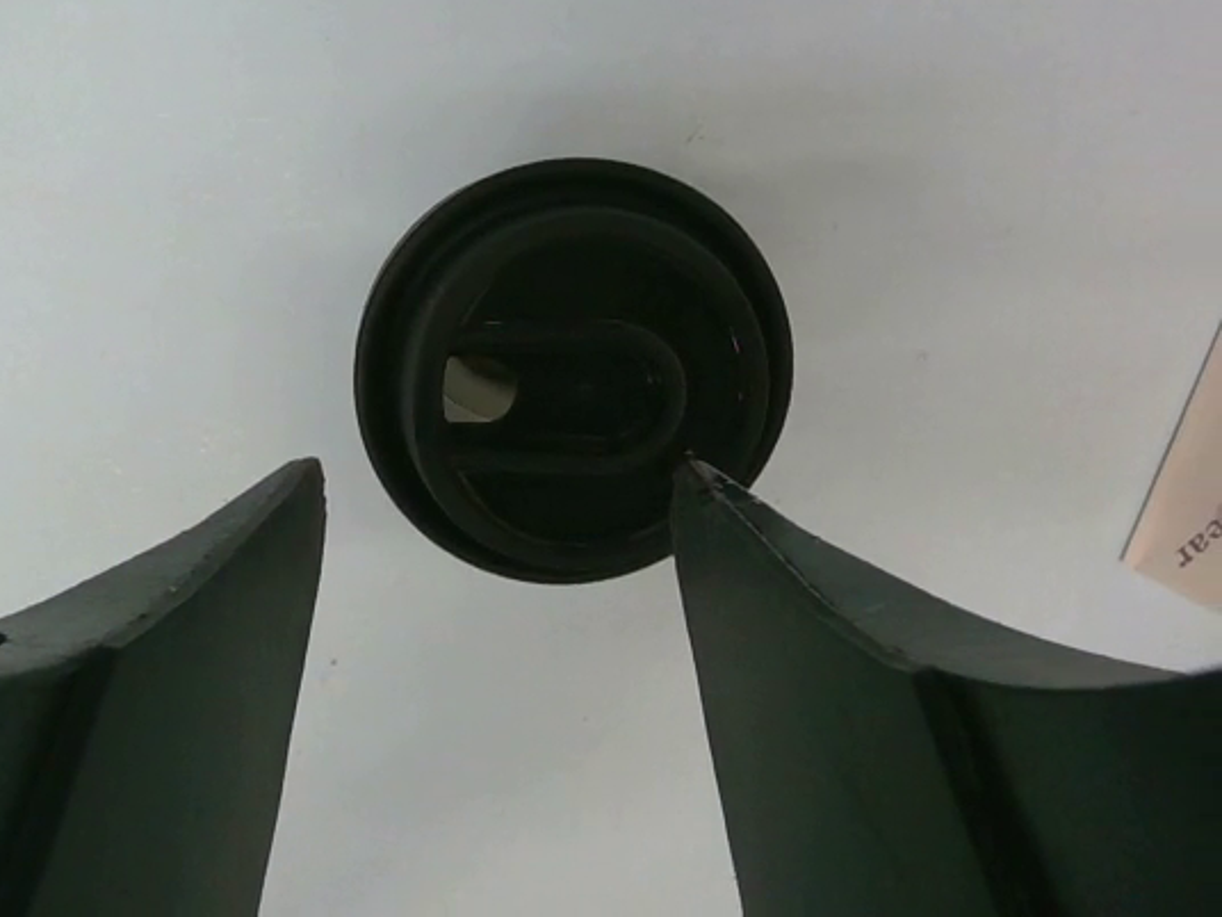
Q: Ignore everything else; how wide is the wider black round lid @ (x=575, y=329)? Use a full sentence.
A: From the image, the width of the wider black round lid @ (x=575, y=329) is estimated at 87 mm.
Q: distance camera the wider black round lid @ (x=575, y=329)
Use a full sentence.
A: Looking through the camera, the wider black round lid @ (x=575, y=329) is about 163 mm away.
